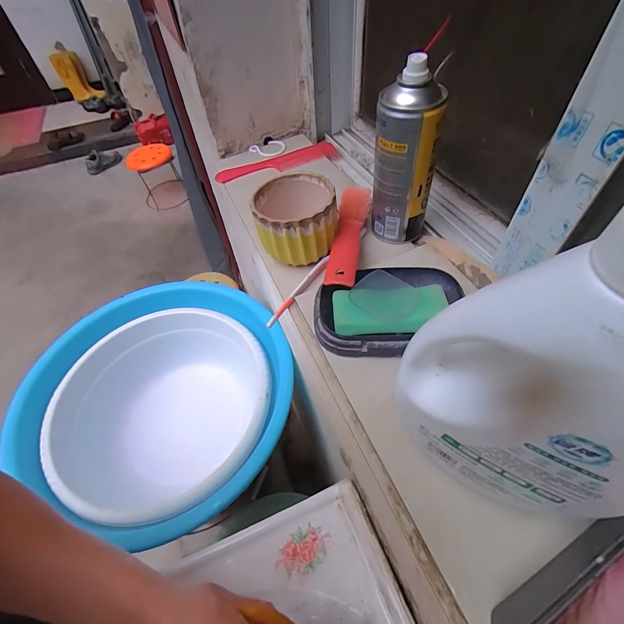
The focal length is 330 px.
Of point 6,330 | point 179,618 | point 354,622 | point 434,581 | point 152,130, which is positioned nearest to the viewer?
point 434,581

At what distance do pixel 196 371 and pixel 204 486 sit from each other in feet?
1.044

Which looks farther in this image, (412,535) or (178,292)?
(178,292)

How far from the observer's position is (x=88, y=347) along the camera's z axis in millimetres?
666

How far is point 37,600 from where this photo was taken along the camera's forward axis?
10.17 inches

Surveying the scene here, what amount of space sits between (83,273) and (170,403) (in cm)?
146.8

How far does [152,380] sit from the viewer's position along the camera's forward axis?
741 mm

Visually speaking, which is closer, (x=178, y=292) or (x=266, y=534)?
(x=266, y=534)

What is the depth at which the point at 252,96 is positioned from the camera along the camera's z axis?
56.5 cm

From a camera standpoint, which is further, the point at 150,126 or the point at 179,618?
the point at 150,126

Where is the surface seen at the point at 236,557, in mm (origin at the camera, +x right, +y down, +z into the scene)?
(-90, 292, 392)

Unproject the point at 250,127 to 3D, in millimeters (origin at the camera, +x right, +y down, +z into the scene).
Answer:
(-107, -324, 580)

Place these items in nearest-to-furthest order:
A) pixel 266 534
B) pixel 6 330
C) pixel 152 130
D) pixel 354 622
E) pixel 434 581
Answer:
pixel 434 581, pixel 354 622, pixel 266 534, pixel 6 330, pixel 152 130

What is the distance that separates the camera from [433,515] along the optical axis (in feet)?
0.777

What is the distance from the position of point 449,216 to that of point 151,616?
0.513m

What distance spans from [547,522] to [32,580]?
0.390 m

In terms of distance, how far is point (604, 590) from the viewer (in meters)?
0.184

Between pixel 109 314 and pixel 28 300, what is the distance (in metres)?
1.592

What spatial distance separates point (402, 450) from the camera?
0.265m

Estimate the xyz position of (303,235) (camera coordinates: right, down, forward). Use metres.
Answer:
(-0.009, -0.084, 0.364)

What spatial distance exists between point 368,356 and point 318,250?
0.146 meters

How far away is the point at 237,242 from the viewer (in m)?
1.204

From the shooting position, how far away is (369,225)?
0.425 m
